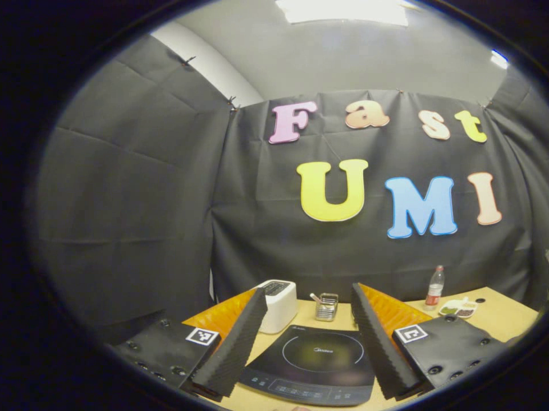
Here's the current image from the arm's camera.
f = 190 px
Can you estimate how far the spot at (388, 92) is from the spot at (234, 258) (cm)? -> 155.9 cm
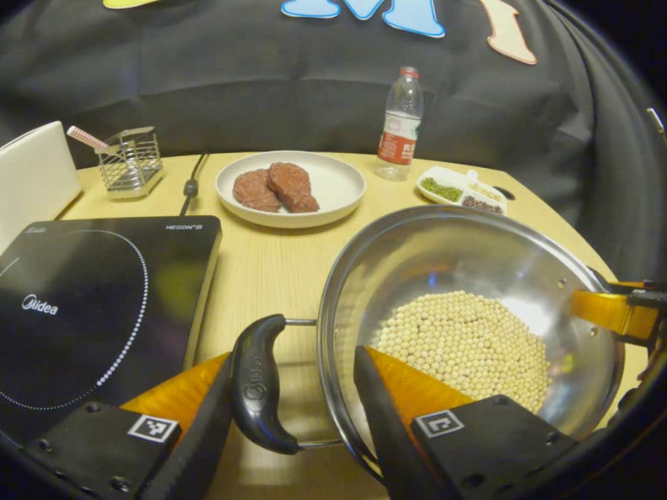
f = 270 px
Can you estimate how far the spot at (85, 297) is from the spot at (446, 186) (cm)? -> 53.4 cm
